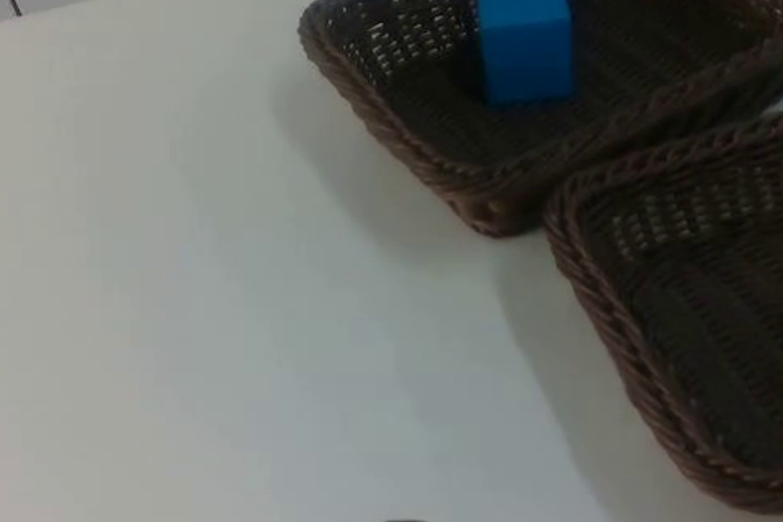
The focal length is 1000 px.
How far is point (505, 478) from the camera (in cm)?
44.6
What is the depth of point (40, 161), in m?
0.605
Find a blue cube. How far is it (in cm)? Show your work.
Location: (523, 12)
Edge pixels: (480, 44), (571, 35)
Span in the image = sqrt((571 - 480)^2 + (44 - 35)^2) = 91 px
True span ≈ 5.0 cm
Distance from the camera = focal length * true span / span in the image = 1000 * 5.0 / 91 = 54.9 cm
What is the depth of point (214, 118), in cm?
62.1
